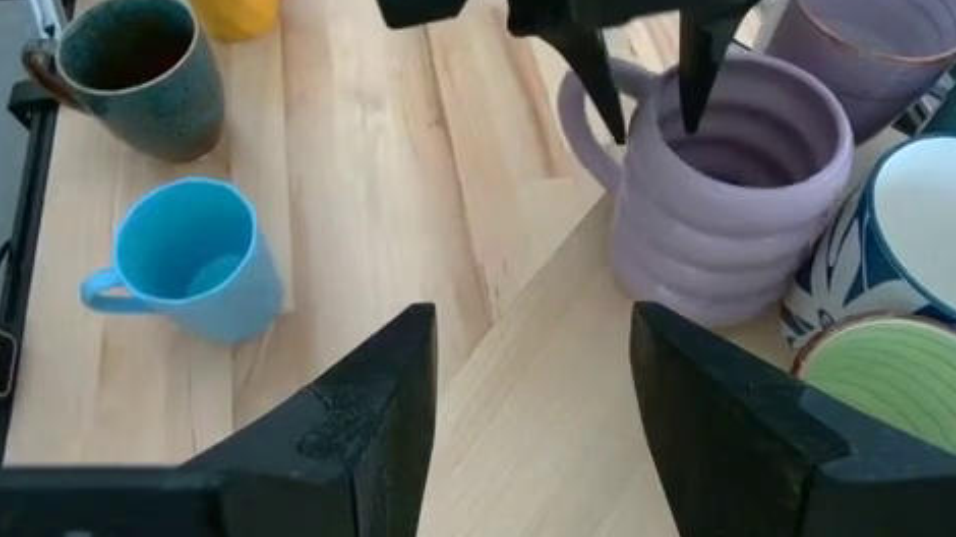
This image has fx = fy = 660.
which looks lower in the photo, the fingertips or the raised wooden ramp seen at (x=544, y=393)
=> the raised wooden ramp seen at (x=544, y=393)
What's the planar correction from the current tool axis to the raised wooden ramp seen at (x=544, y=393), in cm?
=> right: 2 cm and down: 14 cm
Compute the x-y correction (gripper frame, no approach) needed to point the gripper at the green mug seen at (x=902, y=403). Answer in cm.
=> right: 15 cm and down: 10 cm
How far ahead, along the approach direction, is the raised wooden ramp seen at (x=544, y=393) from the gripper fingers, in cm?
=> 17 cm
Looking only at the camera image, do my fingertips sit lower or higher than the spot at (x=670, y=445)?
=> higher
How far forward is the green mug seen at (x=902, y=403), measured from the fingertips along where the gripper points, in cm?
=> 11 cm
